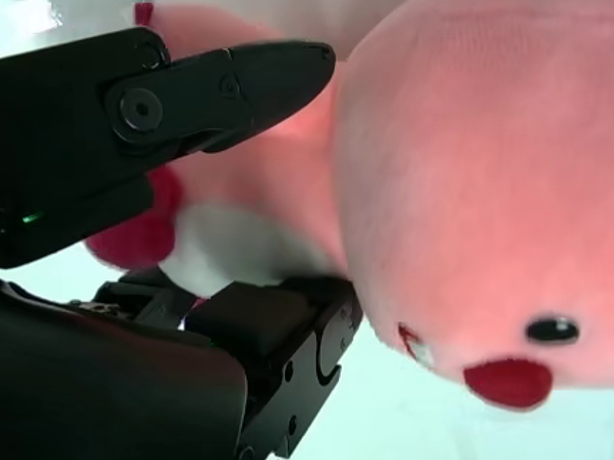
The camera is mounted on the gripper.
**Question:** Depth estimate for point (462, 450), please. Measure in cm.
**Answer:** About 36.8cm

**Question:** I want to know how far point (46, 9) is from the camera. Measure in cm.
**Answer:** About 20.1cm

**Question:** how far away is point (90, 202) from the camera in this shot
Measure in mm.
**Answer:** About 81mm

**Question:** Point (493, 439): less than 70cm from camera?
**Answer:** Yes

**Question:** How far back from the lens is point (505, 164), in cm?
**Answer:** About 10.5cm

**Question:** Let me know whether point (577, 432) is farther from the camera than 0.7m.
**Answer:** No

